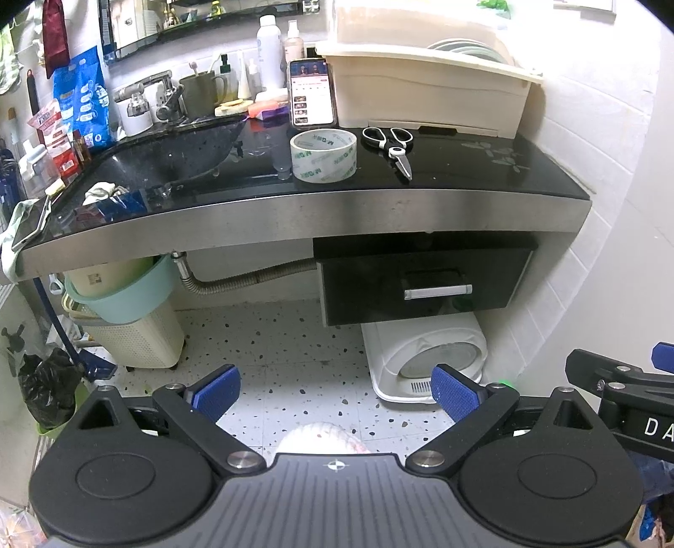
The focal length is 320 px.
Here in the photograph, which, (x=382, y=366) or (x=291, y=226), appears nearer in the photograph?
(x=291, y=226)

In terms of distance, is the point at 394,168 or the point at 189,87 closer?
the point at 394,168

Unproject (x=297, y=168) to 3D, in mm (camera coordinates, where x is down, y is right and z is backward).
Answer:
(-156, -52, -371)

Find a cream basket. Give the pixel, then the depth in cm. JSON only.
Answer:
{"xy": [137, 341], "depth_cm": 82.9}

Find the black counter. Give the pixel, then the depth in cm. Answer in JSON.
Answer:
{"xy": [485, 177], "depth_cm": 39.4}

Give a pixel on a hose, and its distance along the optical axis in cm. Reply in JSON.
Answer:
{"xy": [236, 283], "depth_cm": 83.6}

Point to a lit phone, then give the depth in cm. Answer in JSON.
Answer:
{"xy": [312, 97], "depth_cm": 48.9}

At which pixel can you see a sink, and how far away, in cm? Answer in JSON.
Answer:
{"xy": [177, 148], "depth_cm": 61.6}

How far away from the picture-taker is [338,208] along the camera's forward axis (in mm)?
379

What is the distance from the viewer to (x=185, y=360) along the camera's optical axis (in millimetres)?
1059

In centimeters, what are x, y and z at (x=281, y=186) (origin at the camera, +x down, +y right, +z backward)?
(-13.3, -7.1, -37.1)

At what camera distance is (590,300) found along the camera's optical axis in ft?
1.379

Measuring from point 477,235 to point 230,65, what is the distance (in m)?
0.701

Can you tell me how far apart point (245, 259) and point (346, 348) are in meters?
0.469

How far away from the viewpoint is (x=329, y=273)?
55.9 centimetres

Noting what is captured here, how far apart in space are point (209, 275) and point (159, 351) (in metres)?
0.333

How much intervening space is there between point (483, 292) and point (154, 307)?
82.5cm

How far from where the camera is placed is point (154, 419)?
0.081 meters

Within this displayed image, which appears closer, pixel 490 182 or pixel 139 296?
pixel 490 182

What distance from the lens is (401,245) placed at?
1.833ft

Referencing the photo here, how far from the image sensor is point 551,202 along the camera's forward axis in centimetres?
38.7

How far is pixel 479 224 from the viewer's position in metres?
0.415

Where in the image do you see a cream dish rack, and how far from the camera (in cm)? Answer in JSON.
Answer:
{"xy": [425, 97], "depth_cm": 46.0}
